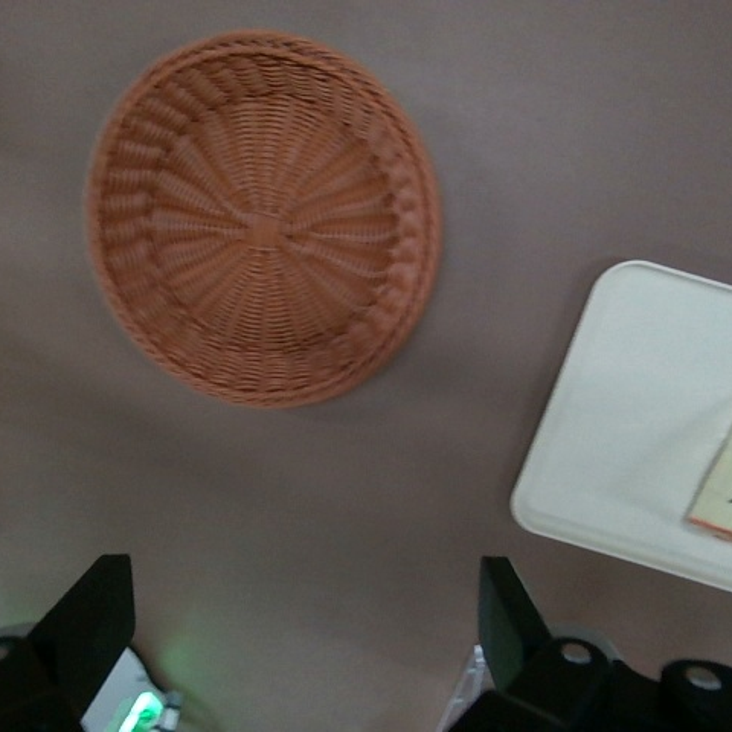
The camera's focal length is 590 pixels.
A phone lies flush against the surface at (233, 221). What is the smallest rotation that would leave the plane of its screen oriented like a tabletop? approximately 7°
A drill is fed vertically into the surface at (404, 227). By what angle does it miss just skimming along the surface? approximately 38°
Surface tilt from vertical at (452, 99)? approximately 90°
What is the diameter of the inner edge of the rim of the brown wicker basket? approximately 27.3 cm
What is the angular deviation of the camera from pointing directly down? approximately 16°
